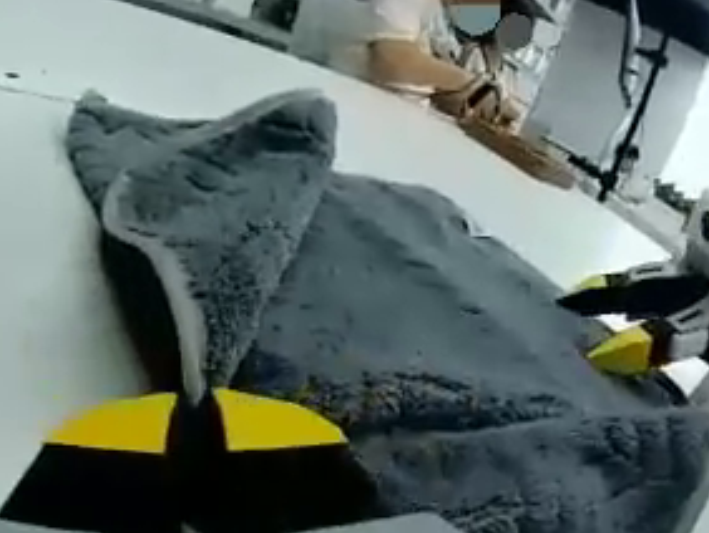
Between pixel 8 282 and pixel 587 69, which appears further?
pixel 587 69

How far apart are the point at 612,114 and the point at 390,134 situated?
5.336 metres

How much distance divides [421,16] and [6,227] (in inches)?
57.51

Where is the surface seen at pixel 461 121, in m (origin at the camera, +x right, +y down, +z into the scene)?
(0.321, -0.395, 1.484)

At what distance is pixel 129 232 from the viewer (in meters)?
0.177

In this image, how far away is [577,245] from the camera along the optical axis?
724mm

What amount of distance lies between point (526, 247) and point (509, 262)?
0.125 metres

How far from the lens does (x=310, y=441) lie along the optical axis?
0.308 feet

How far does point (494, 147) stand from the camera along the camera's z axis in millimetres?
1364

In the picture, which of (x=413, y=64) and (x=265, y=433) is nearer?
(x=265, y=433)

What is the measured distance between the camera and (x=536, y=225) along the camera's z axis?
0.697m

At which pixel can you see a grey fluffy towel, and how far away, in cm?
(406, 310), 23.8 cm

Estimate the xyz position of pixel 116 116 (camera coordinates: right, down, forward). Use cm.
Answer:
(-13.3, -8.3, 27.0)

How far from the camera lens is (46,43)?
1.217 ft

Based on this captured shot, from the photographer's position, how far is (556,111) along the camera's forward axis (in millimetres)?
5443

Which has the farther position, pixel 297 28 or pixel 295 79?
pixel 297 28

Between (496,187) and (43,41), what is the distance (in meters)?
0.656

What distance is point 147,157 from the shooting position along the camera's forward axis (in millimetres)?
237
